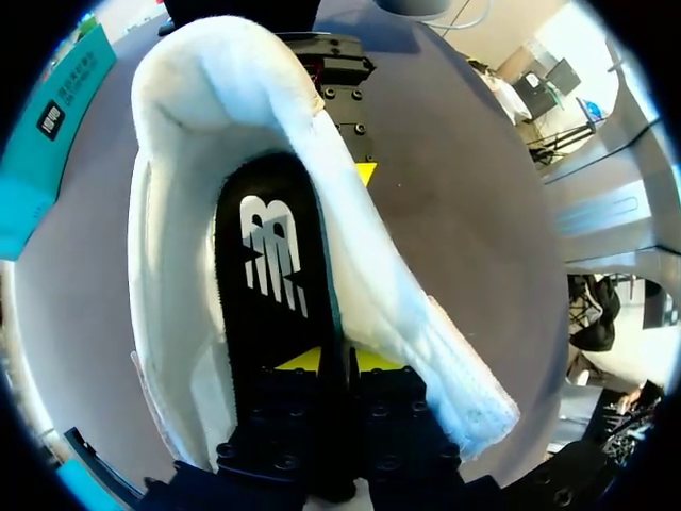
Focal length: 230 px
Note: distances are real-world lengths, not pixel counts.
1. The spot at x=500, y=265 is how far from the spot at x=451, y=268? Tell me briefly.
Approximately 6.3 centimeters.
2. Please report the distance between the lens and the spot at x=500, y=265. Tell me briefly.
Looks like 16.8 centimeters.
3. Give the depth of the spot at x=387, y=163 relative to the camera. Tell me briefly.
It's roughly 15.9 centimeters from the lens.
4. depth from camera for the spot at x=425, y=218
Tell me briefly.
Roughly 15.9 centimeters.
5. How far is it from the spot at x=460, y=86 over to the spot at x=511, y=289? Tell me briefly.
My estimate is 26.0 centimeters.
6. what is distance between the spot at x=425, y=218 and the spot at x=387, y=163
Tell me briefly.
Roughly 5.1 centimeters.
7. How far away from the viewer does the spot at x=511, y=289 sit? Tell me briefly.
16.8 centimeters from the camera.
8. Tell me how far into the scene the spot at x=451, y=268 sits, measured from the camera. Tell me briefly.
Close to 15.8 centimeters.
